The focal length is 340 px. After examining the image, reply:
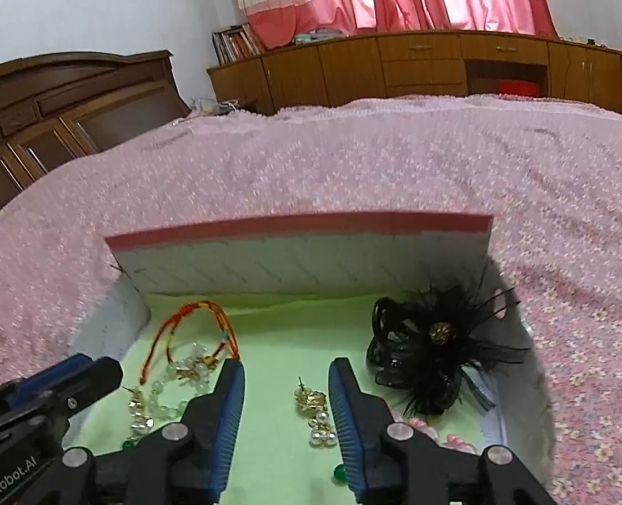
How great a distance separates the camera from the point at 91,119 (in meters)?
1.071

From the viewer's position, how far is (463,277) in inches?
7.62

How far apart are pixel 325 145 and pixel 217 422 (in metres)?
0.484

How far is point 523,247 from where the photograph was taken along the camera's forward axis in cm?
25.4

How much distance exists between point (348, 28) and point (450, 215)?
2.322 metres

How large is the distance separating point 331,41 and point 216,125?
118.4cm

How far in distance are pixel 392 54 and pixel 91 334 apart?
2.113 metres

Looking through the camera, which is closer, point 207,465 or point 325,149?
point 207,465

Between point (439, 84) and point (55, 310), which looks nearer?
point (55, 310)

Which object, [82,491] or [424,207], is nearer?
[82,491]

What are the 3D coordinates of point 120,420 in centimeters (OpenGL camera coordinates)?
(-12.9, -11.3, -18.6)

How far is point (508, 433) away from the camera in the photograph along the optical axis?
0.137 metres

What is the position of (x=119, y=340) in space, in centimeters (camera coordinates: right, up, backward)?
(-15.4, -6.9, -23.8)

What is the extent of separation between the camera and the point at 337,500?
0.133 metres

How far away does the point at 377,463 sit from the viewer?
68 mm

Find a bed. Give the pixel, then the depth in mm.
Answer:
(394, 186), 382 mm

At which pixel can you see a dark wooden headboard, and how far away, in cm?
(23, 118), 82.1 cm

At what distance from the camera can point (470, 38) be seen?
1.589m

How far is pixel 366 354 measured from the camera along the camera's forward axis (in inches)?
8.16
